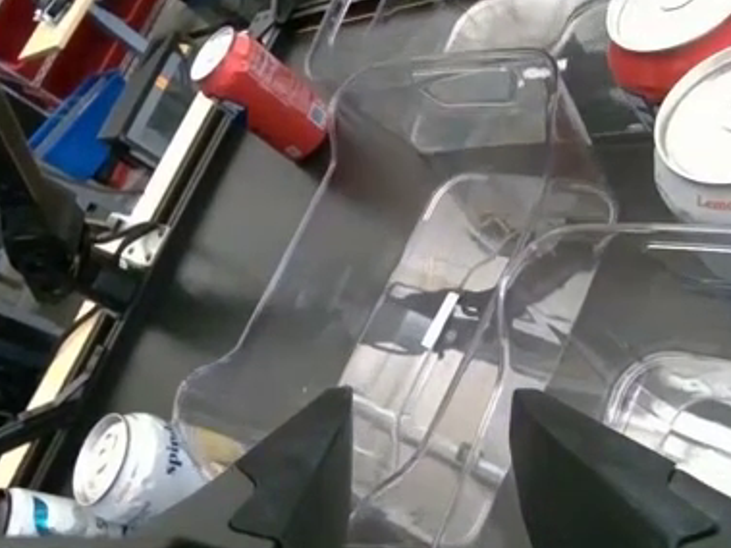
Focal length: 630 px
For the spot at column 89, row 386 versus the spot at column 332, row 413, closer to the camera is the spot at column 332, row 413.
Seen from the camera, the spot at column 95, row 8 lies at a depth of 2.88 metres.
The spot at column 12, row 184 lies at roughly 0.55 metres from the camera.
The spot at column 477, row 332 is at a depth of 0.38 metres.
In terms of distance to the camera, between the spot at column 103, row 440 and the spot at column 203, row 224 the larger belongs to the spot at column 203, row 224.
